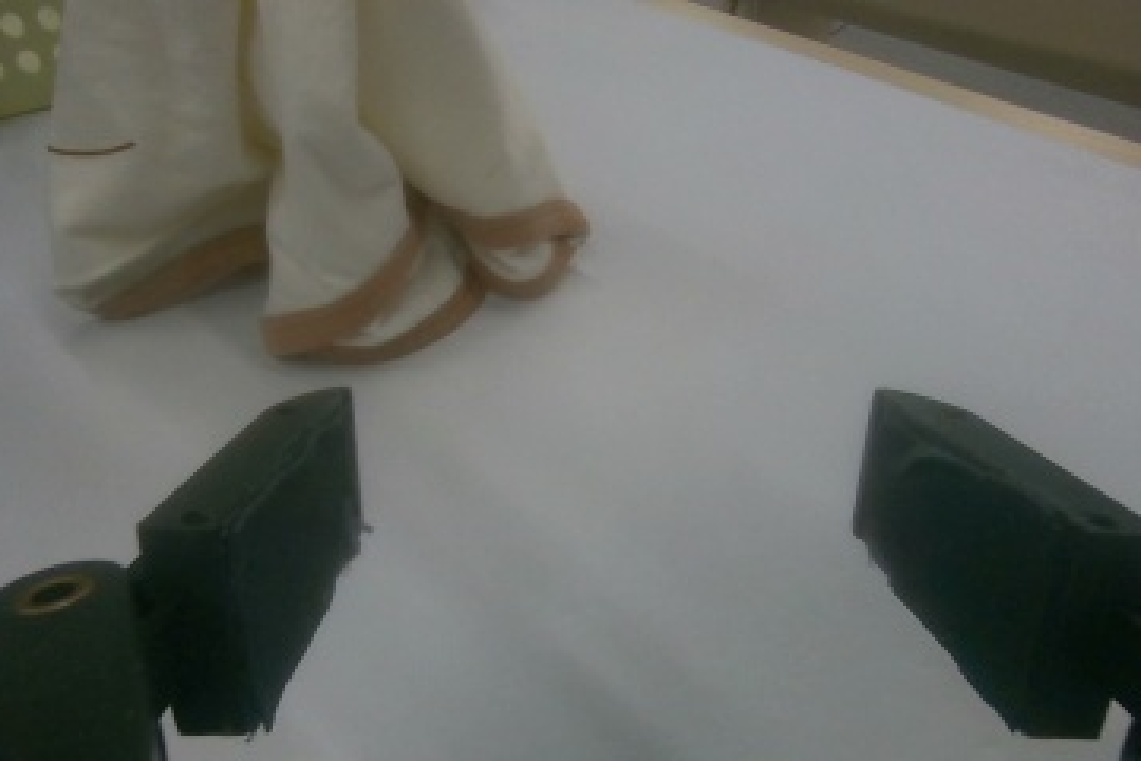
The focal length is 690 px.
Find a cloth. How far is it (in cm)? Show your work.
Location: (270, 175)
Edge pixels: (52, 182), (559, 182)
Apparent span = 559 - 52 = 507 px
True span ≈ 14.7 cm
Depth = focal length × true span / apparent span = 690 × 14.7 / 507 = 20.0 cm
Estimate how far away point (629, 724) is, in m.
0.144
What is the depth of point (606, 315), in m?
0.238
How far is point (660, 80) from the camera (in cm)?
38.6
